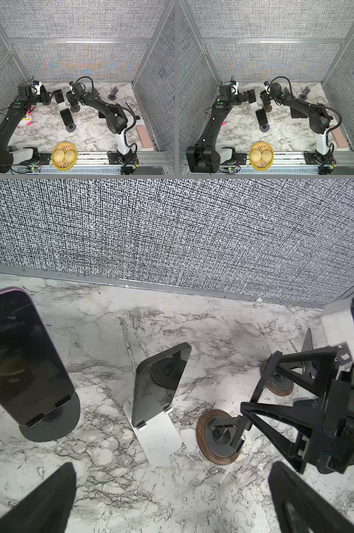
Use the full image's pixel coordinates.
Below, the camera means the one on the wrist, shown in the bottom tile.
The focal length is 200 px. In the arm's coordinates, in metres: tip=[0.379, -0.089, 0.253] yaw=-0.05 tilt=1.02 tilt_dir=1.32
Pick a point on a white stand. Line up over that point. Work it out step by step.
White stand: pixel (156, 445)
Going straight down, the gripper lands at: (119, 480)
Gap right in the image ≈ 0.055 m
Gap up in the image ≈ 0.047 m
Image right, in the arm's axes = (cos(yaw), sin(yaw)) = (cos(-0.05), sin(-0.05)) = (0.999, -0.050)
Image up, in the arm's axes = (-sin(yaw), cos(yaw)) = (0.050, 0.999)
Move = gap right × image right + gap up × image up = 0.055 × (0.999, -0.050) + 0.047 × (0.050, 0.999) = (0.057, 0.044) m
New position = tip + move = (0.379, -0.089) + (0.057, 0.044) = (0.436, -0.045) m
Distance to move = √(0.057² + 0.044²) = 0.072 m
Lined up already (within 0.02 m)? 0.072 ≥ 0.02, so no
